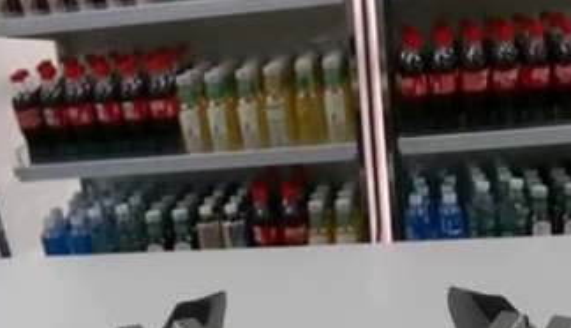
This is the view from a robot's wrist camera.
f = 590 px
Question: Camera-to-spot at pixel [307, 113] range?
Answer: Approximately 146 cm.

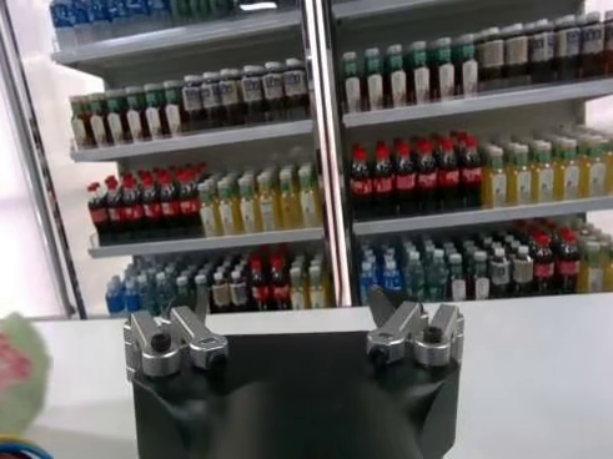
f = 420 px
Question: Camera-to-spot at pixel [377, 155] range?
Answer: Approximately 140 cm.

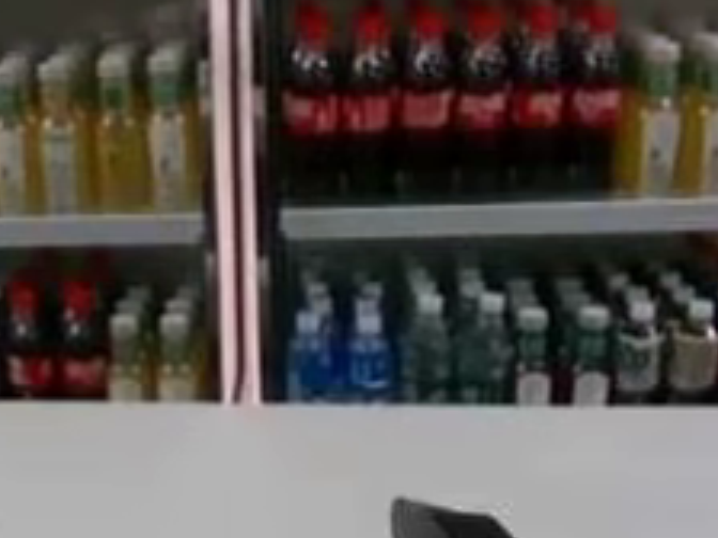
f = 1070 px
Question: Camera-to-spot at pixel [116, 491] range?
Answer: Approximately 49 cm.

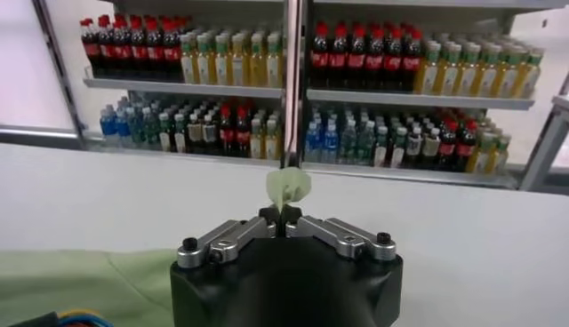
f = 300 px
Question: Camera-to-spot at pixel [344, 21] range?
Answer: Approximately 134 cm.

